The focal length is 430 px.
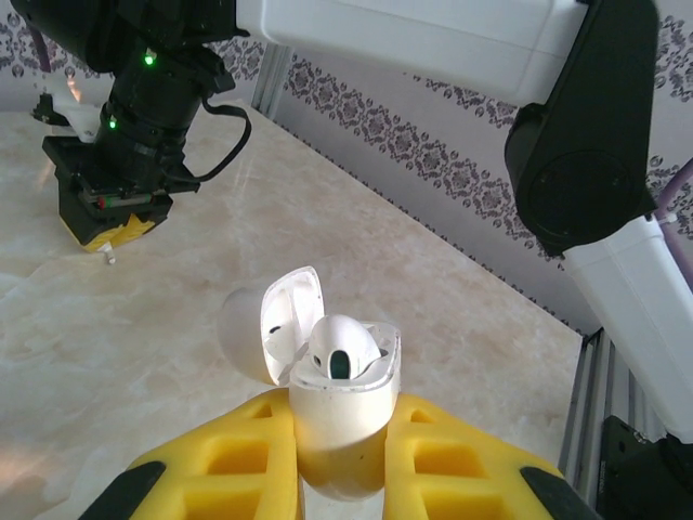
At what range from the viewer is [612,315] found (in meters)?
0.275

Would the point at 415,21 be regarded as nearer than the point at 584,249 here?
Yes

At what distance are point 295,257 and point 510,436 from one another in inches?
11.42

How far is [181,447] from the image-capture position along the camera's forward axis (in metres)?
0.066

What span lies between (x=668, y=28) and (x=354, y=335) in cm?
64.9

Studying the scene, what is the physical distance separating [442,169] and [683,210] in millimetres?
335

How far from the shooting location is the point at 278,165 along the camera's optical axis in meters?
0.655

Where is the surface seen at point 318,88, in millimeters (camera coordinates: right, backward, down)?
(-38, -792, -326)

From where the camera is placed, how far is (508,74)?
22.2cm

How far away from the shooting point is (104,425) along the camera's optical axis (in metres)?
0.279

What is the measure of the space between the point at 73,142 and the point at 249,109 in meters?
0.501

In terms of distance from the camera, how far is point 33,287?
0.335 metres

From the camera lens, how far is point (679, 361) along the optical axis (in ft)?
0.913

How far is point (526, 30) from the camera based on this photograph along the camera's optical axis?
0.210 m

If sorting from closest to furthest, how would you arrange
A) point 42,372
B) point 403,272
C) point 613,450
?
1. point 42,372
2. point 613,450
3. point 403,272

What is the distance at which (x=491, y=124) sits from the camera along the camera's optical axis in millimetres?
650

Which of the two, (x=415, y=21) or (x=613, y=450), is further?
(x=613, y=450)

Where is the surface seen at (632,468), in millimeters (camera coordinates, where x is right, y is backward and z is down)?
(269, -386, 188)

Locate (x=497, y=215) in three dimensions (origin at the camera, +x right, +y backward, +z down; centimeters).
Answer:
(25.6, -68.8, -7.8)

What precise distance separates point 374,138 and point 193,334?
527mm

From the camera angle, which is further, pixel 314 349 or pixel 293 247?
pixel 293 247

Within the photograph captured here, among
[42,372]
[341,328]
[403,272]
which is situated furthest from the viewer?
[403,272]

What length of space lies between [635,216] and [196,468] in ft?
0.840
